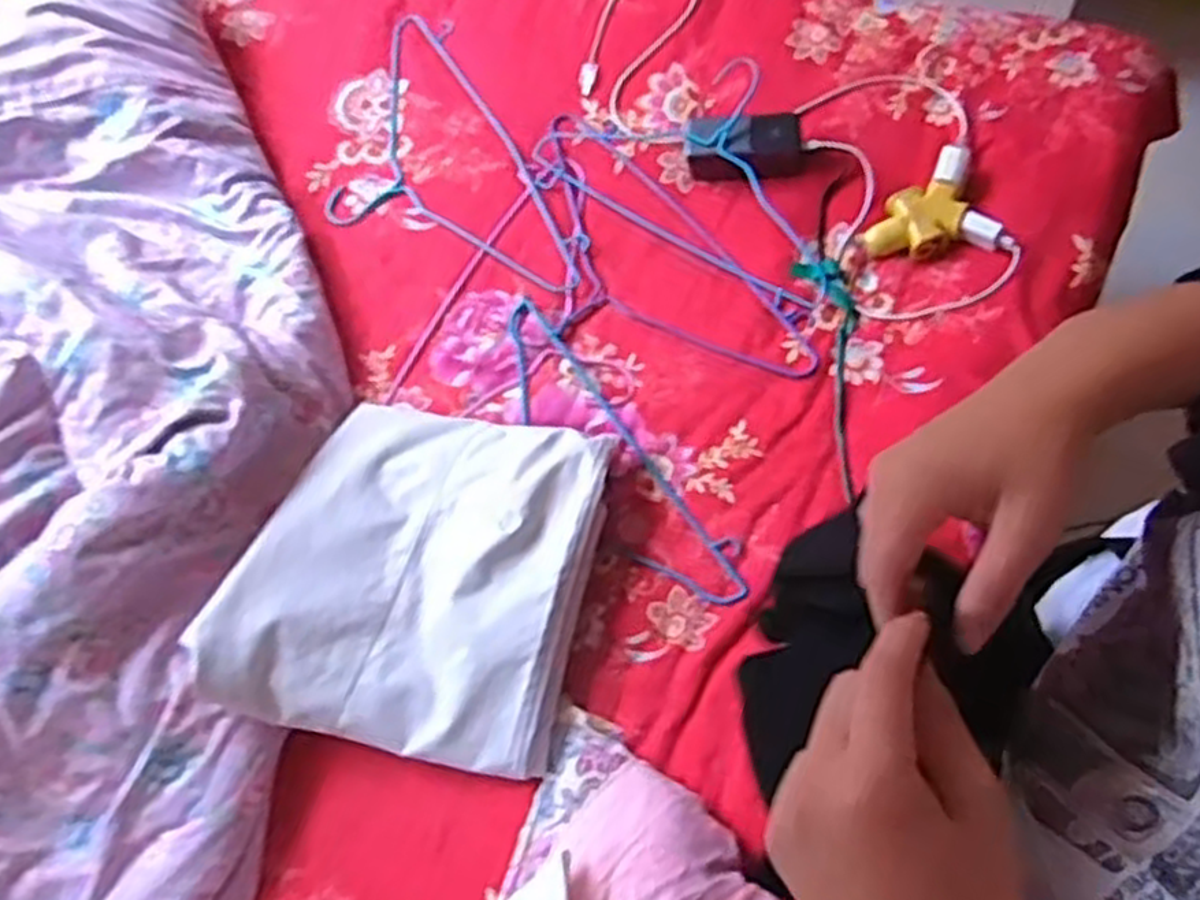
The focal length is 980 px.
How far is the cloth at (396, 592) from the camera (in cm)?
91.5
